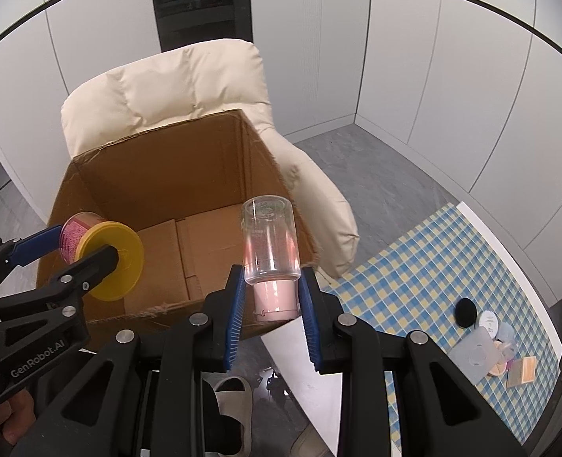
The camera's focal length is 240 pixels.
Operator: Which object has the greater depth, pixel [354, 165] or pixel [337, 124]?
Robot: pixel [337, 124]
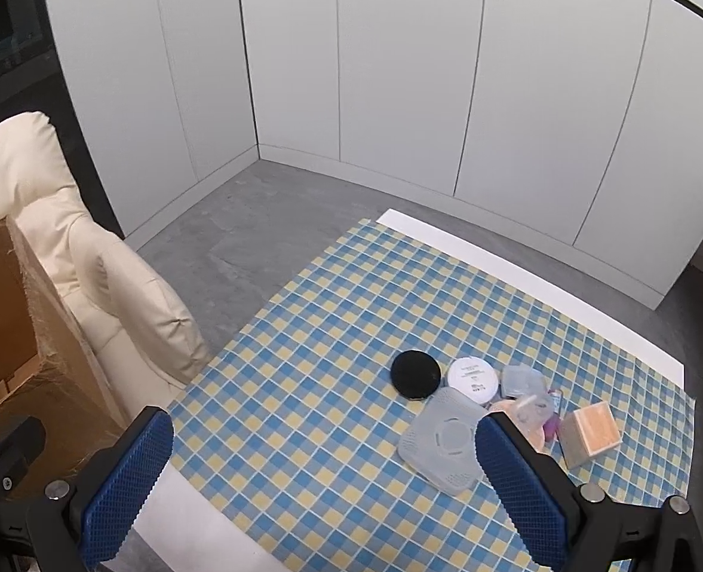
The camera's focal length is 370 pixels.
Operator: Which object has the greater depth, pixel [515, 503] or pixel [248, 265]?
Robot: pixel [248, 265]
